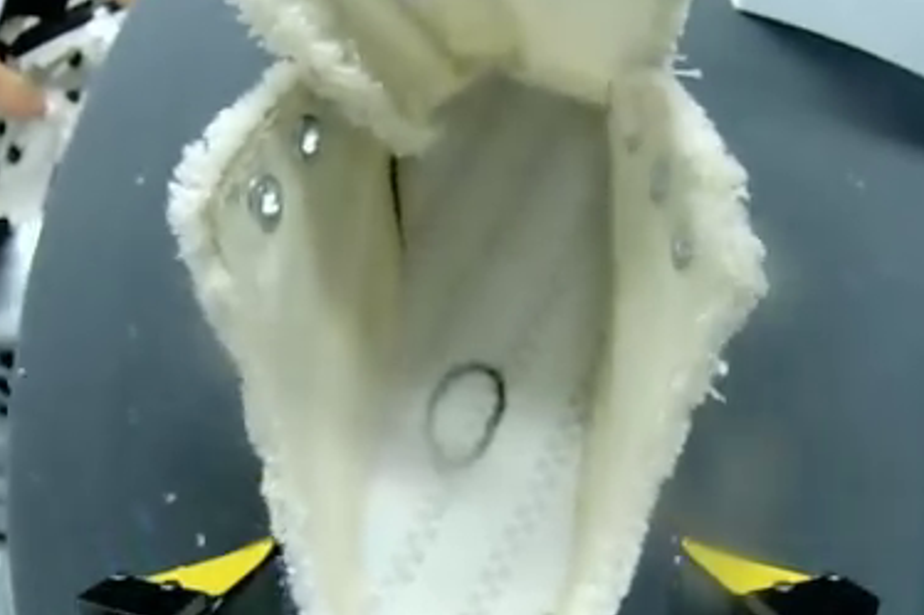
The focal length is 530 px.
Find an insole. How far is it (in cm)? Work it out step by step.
Location: (468, 539)
Endpoints: (386, 395), (585, 415)
Span in the image = √((585 − 386)² + (415 − 395)²) = 200 px
Physical span ≈ 6.0 cm
Depth = focal length × physical span ÷ span in the image = 530 × 6.0 ÷ 200 = 15.9 cm
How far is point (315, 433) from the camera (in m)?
0.111
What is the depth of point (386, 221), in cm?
15.3
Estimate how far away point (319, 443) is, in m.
0.113
